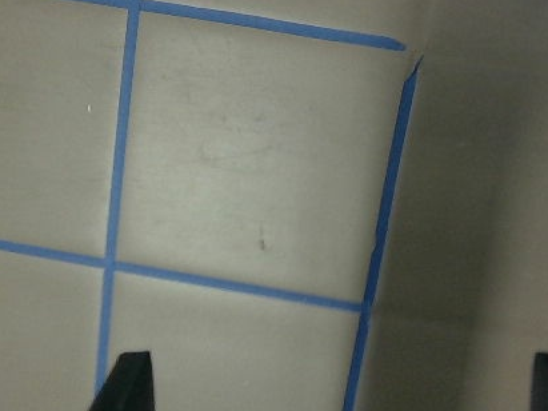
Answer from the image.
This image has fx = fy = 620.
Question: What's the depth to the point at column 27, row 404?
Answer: 62.5 cm

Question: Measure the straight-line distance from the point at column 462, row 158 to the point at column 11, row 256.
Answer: 42.1 cm

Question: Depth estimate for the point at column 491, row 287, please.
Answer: 54.4 cm

